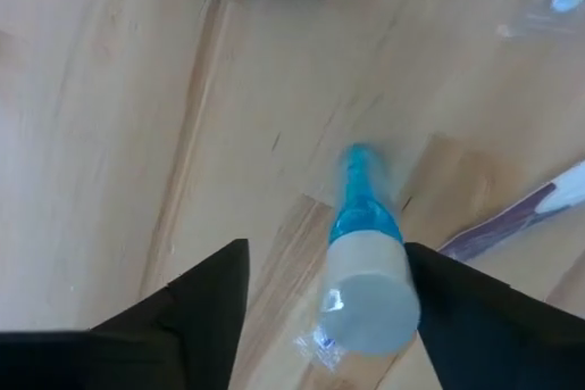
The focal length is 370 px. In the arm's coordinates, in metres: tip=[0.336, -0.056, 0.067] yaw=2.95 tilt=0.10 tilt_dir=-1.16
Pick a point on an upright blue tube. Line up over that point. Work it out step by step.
Upright blue tube: at (364, 257)
Where the gripper would land: (326, 256)
Offset right in the picture ≈ 0.008 m
Offset up in the picture ≈ 0.011 m
Picture right, in the arm's axes = (cos(yaw), sin(yaw)) = (cos(2.95), sin(2.95)) = (-0.982, 0.190)
Picture up, in the arm's axes = (-sin(yaw), cos(yaw)) = (-0.190, -0.982)
Move = offset right × picture right + offset up × picture up = 0.008 × (-0.982, 0.190) + 0.011 × (-0.190, -0.982) = (-0.010, -0.009) m
New position = tip + move = (0.336, -0.056) + (-0.010, -0.009) = (0.326, -0.065) m
Length of the move = √((-0.010)² + (-0.009)²) = 0.013 m
Lined up before moving (within 0.02 m)? 0.013 < 0.02, so yes
